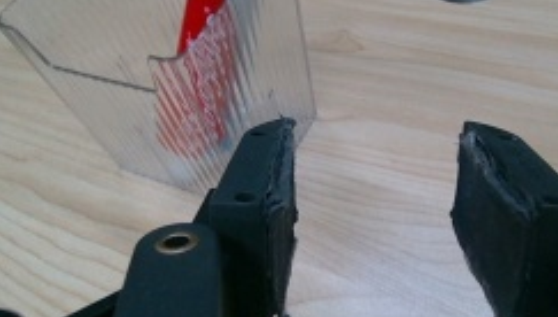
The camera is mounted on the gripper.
In camera coordinates, the holder at <159, 76> has a depth of 7.8 in.
Seen from the camera, the point at <361, 155> lies at a depth of 10.6 in.
In terms of distance to the camera, between the point at <522, 28> and the point at <350, 267> the larger belongs to the point at <522, 28>.
Measured from the camera, the point at <545, 49> is 11.4 in away.
distance from the holder at <159, 76> to the point at <352, 302> is roughly 4.9 in
Seen from the camera, the point at <242, 58> lies at a depth of 8.6 in.
